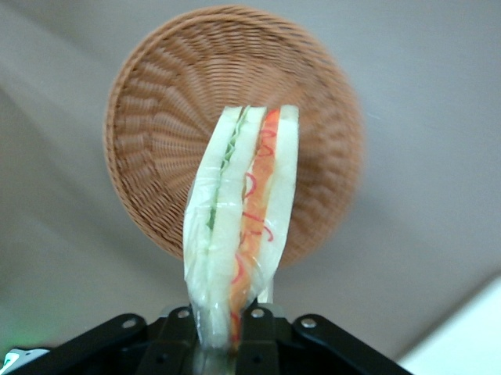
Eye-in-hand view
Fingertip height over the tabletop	238 millimeters
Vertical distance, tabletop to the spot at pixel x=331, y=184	39 millimeters
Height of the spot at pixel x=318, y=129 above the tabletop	18 millimeters
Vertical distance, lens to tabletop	377 millimeters
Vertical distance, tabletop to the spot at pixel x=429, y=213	0 millimeters
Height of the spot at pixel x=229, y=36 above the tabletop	34 millimeters
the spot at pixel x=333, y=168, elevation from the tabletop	34 millimeters
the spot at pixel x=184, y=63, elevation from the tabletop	20 millimeters
